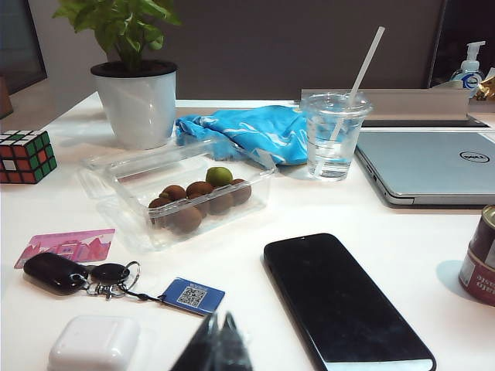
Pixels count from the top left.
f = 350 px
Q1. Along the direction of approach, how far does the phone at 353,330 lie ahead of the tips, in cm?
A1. 12.0

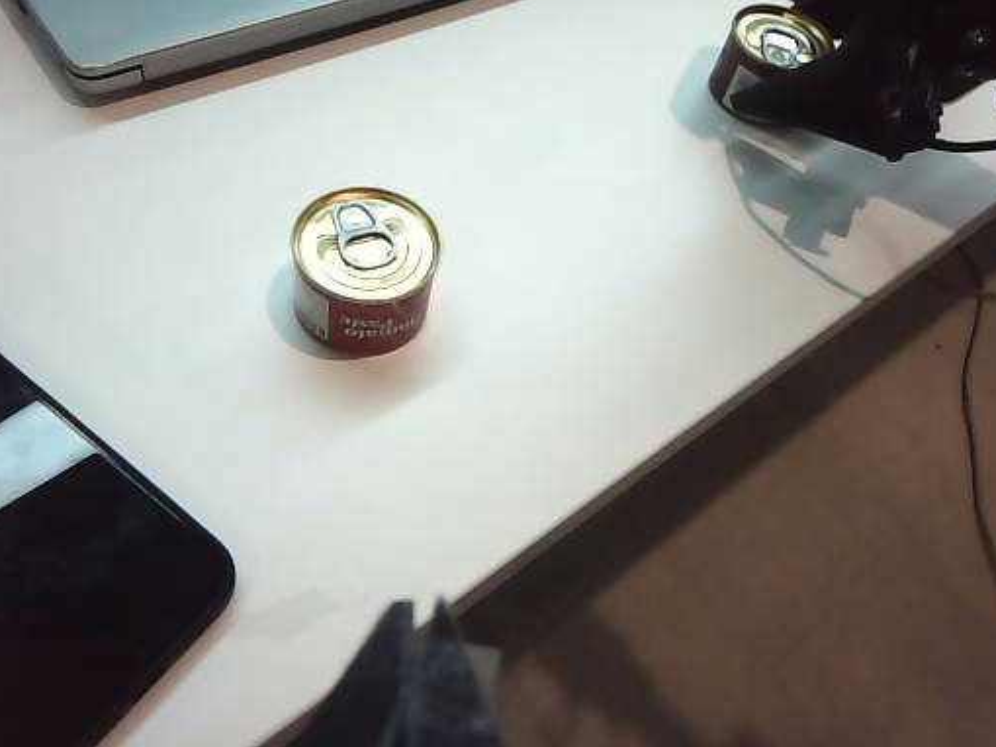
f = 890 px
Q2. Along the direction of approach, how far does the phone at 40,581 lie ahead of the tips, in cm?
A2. 11.9

